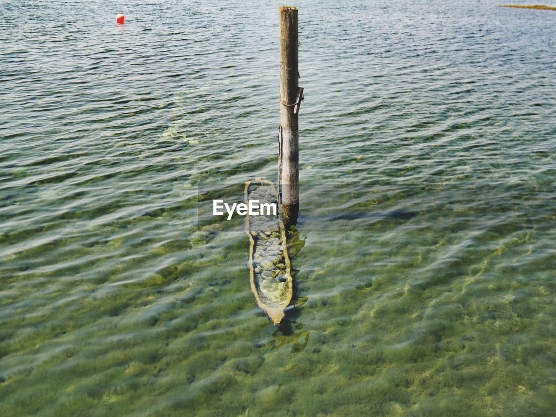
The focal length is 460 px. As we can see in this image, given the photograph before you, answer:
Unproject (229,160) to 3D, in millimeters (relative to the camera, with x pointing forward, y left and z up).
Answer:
(15315, 1623, 1615)

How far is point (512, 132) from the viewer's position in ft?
56.6

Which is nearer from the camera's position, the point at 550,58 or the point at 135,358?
the point at 135,358

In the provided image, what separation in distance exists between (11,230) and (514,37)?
38841 mm

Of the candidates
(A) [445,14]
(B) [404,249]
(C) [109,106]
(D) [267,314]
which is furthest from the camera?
(A) [445,14]

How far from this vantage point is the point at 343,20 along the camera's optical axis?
46025mm

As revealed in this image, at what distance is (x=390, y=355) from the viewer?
771 cm

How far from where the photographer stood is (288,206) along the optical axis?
1164 centimetres

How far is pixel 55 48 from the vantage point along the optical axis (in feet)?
102

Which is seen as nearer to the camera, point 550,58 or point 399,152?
point 399,152

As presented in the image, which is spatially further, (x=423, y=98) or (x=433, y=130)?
(x=423, y=98)

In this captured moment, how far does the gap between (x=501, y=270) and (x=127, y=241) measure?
8415 mm

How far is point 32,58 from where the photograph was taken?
93.3 ft

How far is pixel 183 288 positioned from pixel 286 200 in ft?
11.9

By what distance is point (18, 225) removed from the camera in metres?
11.2

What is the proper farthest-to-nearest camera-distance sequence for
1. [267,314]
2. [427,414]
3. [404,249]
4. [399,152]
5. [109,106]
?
[109,106] → [399,152] → [404,249] → [267,314] → [427,414]

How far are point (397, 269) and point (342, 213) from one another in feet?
9.02

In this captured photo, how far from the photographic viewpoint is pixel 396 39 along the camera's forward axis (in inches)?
1435

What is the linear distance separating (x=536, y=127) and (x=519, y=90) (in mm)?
5870

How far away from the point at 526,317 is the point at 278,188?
628 centimetres

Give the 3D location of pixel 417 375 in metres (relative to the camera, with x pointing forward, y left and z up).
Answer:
(7.32, -2.26, -2.70)

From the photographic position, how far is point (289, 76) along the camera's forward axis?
10.3 meters

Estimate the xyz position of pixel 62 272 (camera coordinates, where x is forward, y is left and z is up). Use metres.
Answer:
(9.62, 4.45, -1.33)
